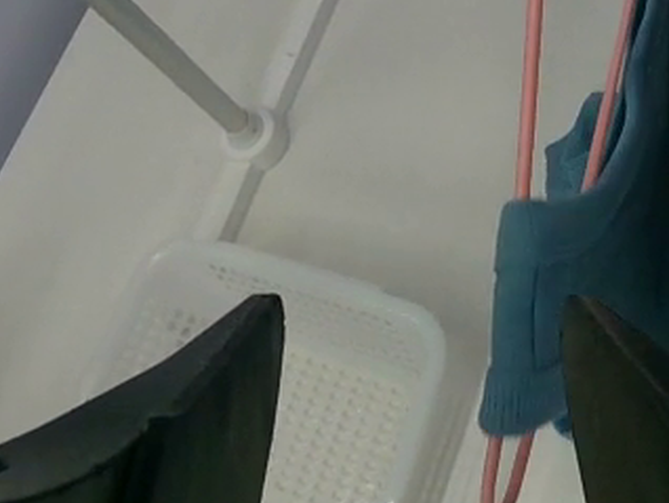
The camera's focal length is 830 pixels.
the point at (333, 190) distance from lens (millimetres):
723
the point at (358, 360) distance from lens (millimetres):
644
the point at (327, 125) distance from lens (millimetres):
752
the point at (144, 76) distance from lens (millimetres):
878
